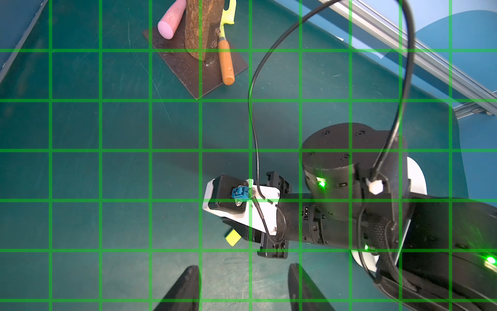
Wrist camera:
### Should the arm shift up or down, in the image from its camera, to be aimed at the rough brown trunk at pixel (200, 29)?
Up

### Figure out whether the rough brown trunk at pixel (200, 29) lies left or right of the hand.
Left

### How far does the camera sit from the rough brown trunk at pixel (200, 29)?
26.9 cm

